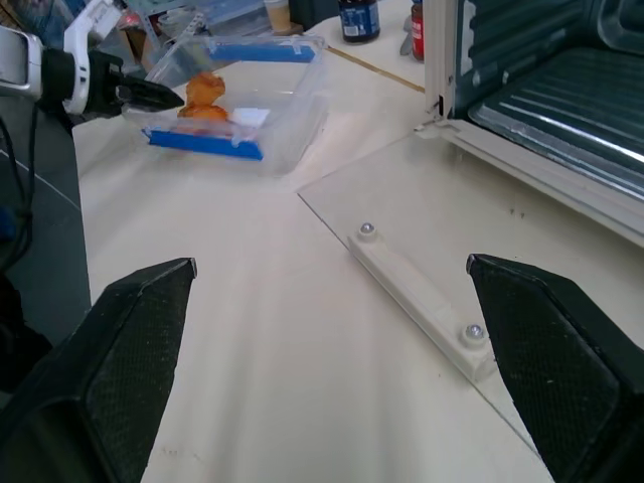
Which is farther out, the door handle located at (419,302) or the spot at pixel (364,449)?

That's the door handle located at (419,302).

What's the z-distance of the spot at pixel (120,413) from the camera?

Roughly 63 mm.

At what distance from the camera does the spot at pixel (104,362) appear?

Close to 60 mm.

